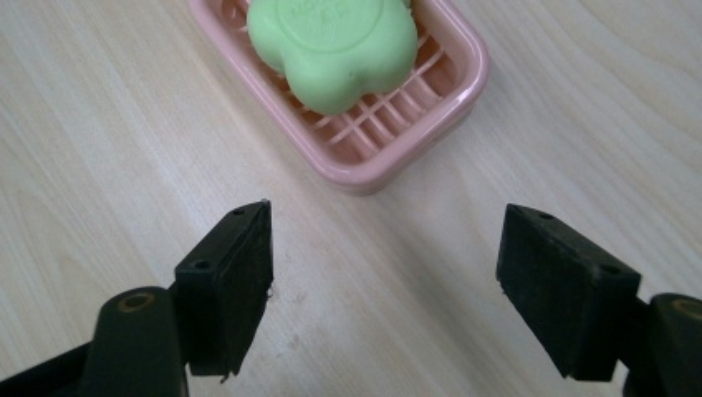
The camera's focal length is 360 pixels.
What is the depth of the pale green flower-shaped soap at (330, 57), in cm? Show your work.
Physical span ≈ 5.9 cm
Edges: (260, 57), (414, 57)
Apparent span = 414 - 260 = 154 px
Depth = focal length × physical span / apparent span = 360 × 5.9 / 154 = 13.8 cm
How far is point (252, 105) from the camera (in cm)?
18.3
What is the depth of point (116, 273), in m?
0.18
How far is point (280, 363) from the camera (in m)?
0.17
